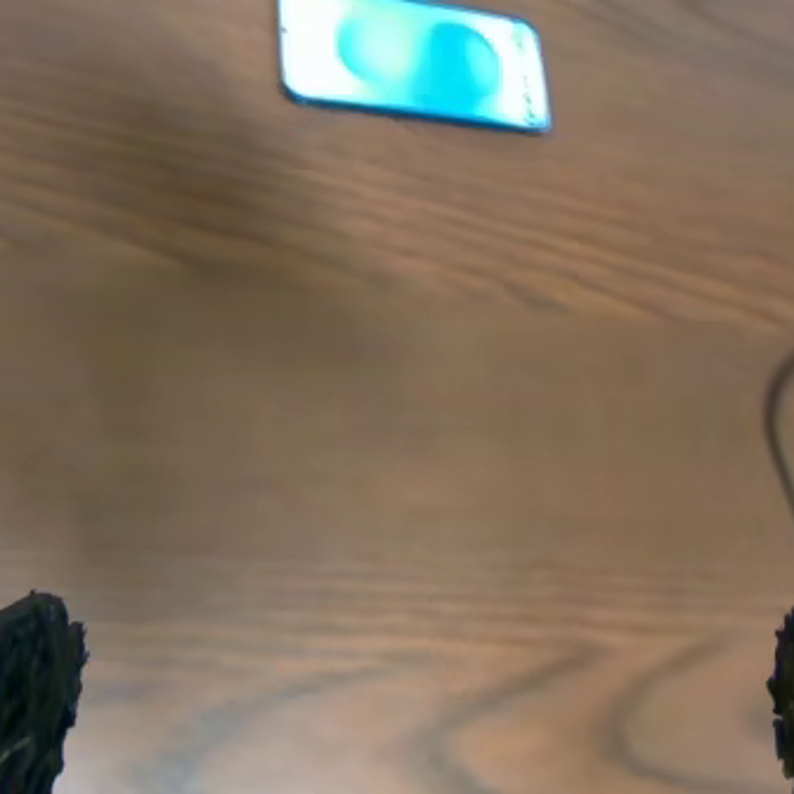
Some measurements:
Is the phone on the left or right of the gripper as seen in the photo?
Horizontally, the phone is offset from the gripper to the left.
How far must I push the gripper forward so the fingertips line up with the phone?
Measured along the approach axis, the fingertips are short of the phone by 38.2 cm.
